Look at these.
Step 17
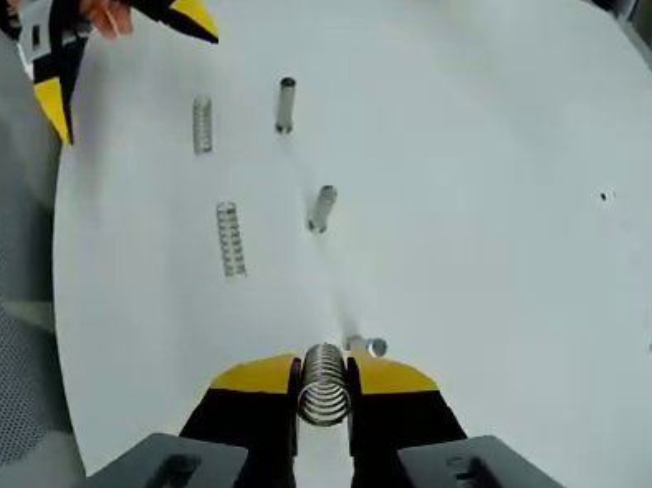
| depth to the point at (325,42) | 33 cm |
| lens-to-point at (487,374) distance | 25 cm |
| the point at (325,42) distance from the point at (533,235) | 29 cm |
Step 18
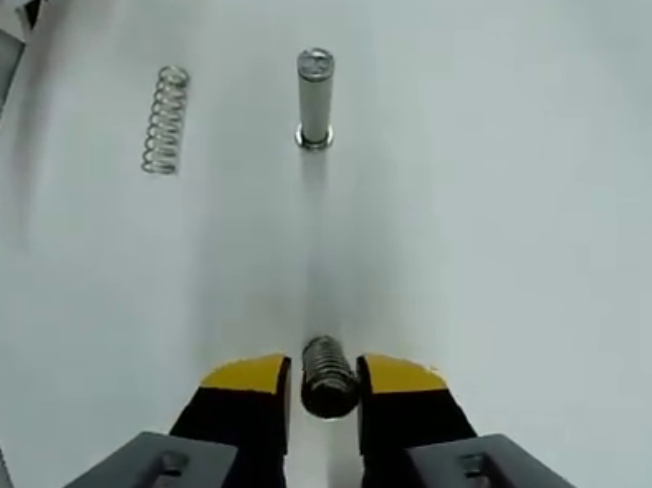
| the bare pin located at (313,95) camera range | 11 cm |
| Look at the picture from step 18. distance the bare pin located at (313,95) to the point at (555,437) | 21 cm |
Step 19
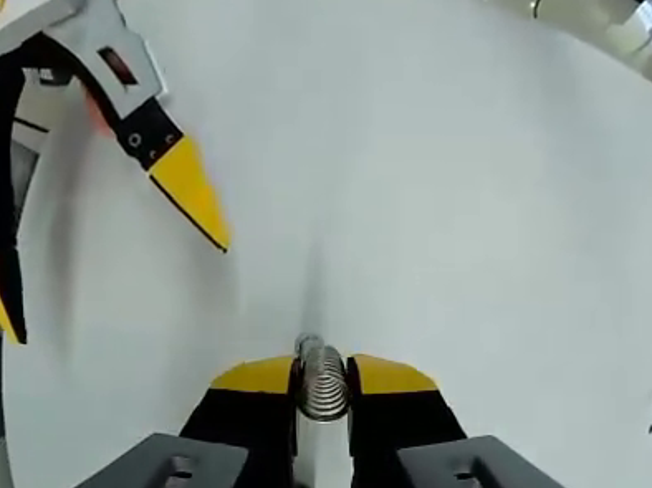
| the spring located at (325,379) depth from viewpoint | 11 cm |
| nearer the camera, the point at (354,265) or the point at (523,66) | the point at (354,265) |
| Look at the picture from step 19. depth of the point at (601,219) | 25 cm |
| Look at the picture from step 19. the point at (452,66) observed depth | 26 cm |
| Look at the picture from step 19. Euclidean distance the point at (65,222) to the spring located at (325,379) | 20 cm |
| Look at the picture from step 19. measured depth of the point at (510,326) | 21 cm |
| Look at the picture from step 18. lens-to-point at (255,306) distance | 14 cm |
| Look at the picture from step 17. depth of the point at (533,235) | 30 cm |
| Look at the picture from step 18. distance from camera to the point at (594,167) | 16 cm |
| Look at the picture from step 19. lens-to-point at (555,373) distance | 21 cm |
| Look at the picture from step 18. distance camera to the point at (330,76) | 10 cm |
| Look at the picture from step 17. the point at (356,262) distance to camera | 26 cm |
